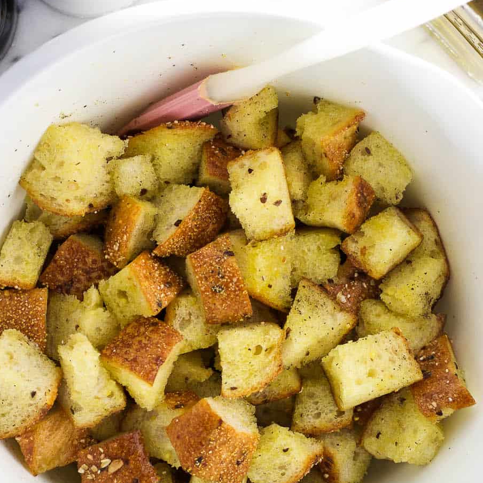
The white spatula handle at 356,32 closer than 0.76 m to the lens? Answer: yes
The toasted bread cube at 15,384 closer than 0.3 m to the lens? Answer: no
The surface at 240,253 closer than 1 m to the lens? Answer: yes
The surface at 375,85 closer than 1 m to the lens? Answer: yes
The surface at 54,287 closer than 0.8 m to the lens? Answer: yes
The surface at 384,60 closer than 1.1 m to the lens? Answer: yes
